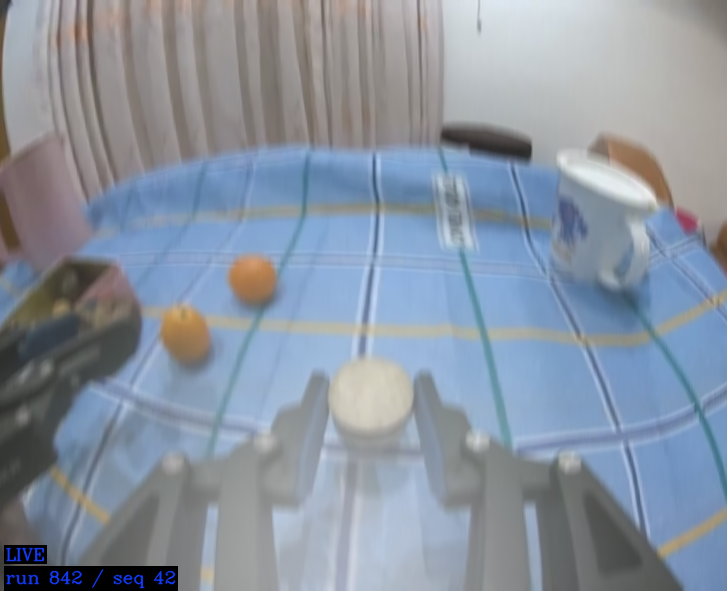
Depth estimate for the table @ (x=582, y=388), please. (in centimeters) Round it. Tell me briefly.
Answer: About 15 centimeters from the camera.
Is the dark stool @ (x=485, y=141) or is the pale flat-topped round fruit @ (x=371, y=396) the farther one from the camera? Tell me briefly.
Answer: The dark stool sits farther back.
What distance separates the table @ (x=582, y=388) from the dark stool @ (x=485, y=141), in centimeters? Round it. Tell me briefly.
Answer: The distance is about 188 centimeters.
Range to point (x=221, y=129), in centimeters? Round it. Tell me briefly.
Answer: Its depth is about 107 centimeters.
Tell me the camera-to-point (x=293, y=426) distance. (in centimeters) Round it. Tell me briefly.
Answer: It's roughly 8 centimeters from the lens.
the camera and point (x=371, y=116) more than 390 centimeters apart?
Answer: nope
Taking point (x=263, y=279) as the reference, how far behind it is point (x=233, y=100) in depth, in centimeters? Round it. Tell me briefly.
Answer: Around 80 centimeters deeper.
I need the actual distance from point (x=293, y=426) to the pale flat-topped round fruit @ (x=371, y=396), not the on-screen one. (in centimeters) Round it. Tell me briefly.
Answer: It comes to 4 centimeters.
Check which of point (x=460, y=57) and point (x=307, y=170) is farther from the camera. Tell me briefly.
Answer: Farther: point (x=460, y=57)
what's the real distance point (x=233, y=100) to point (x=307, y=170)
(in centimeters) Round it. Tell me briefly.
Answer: It comes to 106 centimeters.
